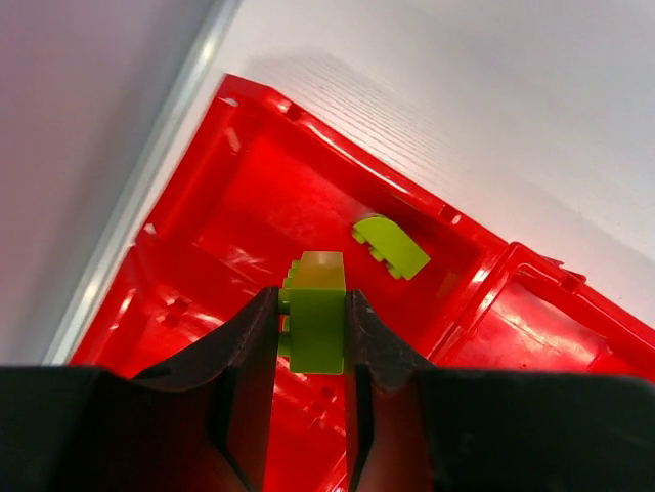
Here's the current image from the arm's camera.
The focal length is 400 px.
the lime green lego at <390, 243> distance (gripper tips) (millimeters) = 96
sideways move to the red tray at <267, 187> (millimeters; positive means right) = -32
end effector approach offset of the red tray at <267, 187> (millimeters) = 121
